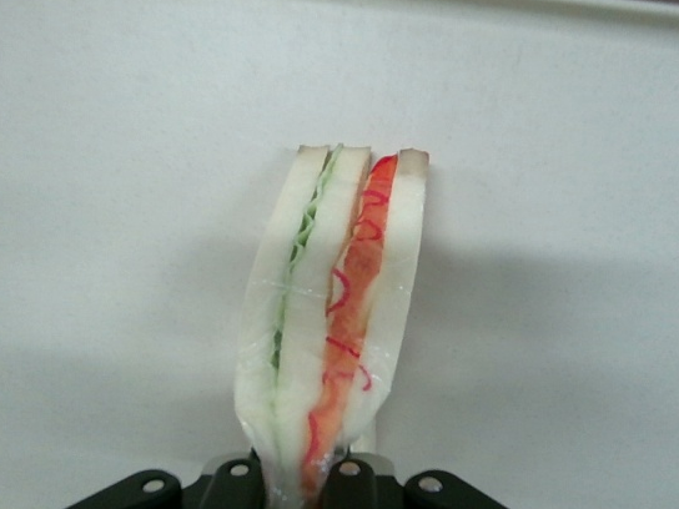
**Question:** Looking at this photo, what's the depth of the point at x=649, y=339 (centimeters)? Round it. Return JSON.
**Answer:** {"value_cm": 20}

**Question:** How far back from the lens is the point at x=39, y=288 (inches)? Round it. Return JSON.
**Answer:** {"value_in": 8}

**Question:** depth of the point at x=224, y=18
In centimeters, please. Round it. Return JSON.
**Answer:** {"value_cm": 18}

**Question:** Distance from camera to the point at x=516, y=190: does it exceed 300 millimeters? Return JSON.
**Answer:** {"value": false}

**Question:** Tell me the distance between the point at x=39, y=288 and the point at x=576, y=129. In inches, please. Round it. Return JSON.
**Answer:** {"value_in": 9}

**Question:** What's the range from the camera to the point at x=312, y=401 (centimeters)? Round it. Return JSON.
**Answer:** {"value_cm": 12}

